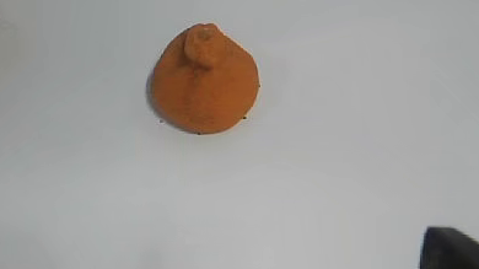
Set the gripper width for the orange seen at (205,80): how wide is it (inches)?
The orange seen at (205,80): about 3.2 in.
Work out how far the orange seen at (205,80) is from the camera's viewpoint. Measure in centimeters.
Close to 44.7 cm.
